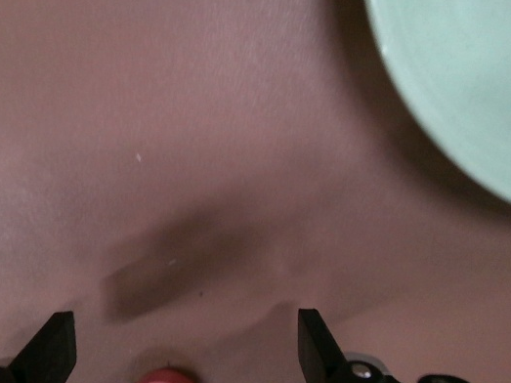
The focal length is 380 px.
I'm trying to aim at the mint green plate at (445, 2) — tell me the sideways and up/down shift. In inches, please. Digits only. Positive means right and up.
3.8, 5.0
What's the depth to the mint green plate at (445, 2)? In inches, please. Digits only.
5.4
